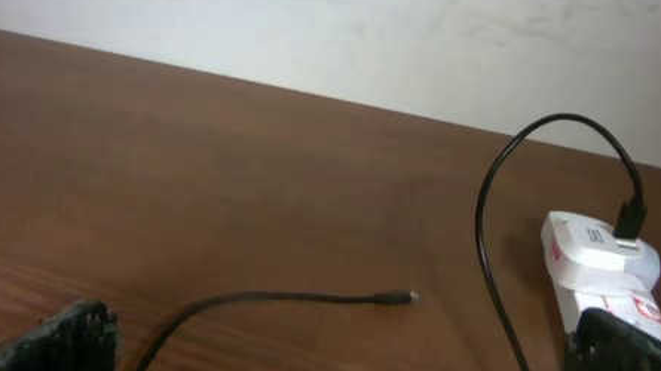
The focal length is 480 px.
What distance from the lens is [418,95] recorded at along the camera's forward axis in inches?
23.83

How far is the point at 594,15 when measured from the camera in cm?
51.6

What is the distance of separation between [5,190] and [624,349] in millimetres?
437

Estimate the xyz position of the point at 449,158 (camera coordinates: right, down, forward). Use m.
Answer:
(0.133, -0.031, 0.535)

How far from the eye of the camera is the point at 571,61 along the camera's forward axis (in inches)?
21.50

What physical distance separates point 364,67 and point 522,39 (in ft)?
0.625

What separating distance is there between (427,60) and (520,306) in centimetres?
33.2

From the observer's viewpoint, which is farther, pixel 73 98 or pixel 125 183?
pixel 73 98

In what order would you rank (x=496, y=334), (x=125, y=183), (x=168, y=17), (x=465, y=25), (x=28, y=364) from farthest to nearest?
(x=168, y=17) > (x=465, y=25) > (x=125, y=183) > (x=496, y=334) > (x=28, y=364)

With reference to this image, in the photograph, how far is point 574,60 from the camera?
0.544m

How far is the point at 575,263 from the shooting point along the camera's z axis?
33.0 cm

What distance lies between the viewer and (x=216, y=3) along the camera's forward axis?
598 mm

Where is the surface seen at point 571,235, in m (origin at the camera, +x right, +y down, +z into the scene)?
(0.173, 0.036, 0.343)

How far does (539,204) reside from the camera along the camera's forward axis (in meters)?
0.481

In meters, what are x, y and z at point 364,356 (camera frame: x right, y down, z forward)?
(0.021, 0.104, 0.302)

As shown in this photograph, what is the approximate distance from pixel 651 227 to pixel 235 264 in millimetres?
404

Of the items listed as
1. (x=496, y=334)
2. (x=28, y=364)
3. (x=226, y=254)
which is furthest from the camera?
(x=226, y=254)

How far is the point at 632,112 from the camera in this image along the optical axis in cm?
56.2

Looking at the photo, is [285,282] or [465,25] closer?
[285,282]

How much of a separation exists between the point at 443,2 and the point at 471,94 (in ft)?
0.390

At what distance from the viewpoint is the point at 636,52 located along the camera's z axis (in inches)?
20.74

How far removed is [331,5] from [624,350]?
551 millimetres
